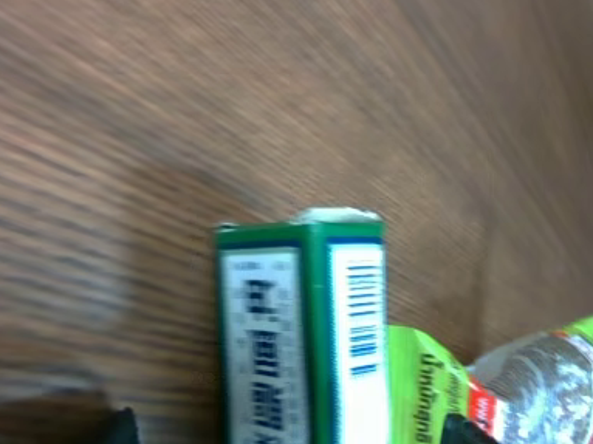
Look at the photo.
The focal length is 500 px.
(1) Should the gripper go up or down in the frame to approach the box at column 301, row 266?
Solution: Up
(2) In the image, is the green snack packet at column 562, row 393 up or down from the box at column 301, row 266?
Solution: Down
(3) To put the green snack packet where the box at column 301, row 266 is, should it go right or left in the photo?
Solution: Left
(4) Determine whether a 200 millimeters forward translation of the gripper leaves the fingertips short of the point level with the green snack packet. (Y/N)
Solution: N
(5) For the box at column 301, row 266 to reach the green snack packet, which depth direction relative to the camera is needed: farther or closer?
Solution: Farther
